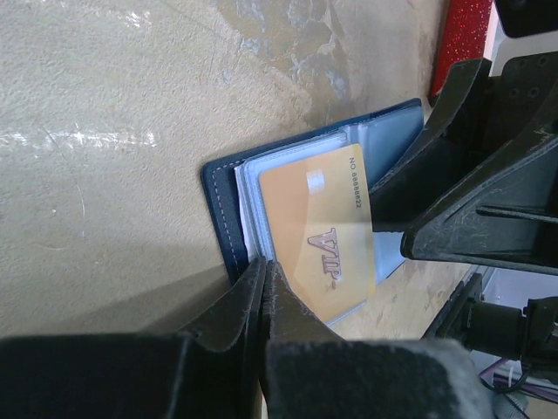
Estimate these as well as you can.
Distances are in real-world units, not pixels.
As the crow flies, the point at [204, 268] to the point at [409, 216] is 112 millimeters.
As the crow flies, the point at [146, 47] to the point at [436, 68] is 310 millimeters.
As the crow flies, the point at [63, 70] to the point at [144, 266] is 63 millimeters.
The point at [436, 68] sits 334 millimeters from the camera.
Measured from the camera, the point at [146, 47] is 110 millimeters away.
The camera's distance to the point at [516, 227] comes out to 151 millimeters.
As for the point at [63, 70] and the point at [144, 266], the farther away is the point at [144, 266].
